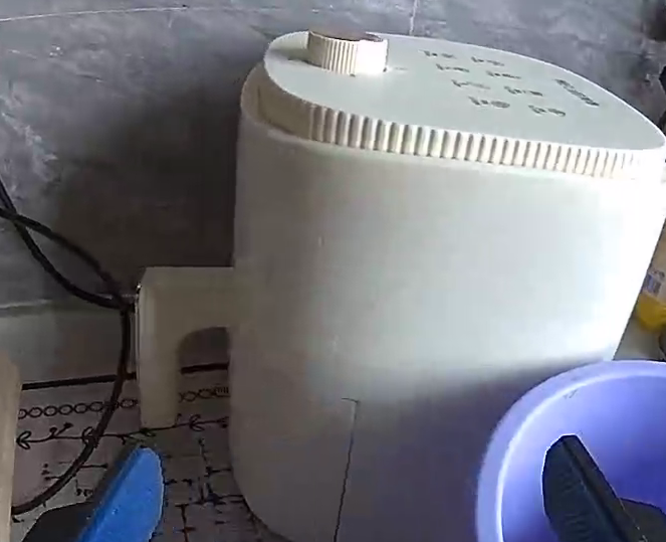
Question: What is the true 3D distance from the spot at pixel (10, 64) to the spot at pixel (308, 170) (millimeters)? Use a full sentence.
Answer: The Euclidean distance from the spot at pixel (10, 64) to the spot at pixel (308, 170) measures 250 mm.

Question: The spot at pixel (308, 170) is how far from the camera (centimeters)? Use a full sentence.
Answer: The range from the camera to the spot at pixel (308, 170) is 22.1 cm.

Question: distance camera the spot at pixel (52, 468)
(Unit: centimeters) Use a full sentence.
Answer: The spot at pixel (52, 468) is at a depth of 36.7 cm.

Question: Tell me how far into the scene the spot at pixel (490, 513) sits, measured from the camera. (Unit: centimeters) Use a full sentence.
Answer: The spot at pixel (490, 513) lies at roughly 18.0 cm from the camera.

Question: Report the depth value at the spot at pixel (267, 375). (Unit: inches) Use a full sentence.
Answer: The spot at pixel (267, 375) has a depth from the camera of 11.1 in.

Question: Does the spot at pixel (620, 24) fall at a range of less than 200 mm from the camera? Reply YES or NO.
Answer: NO

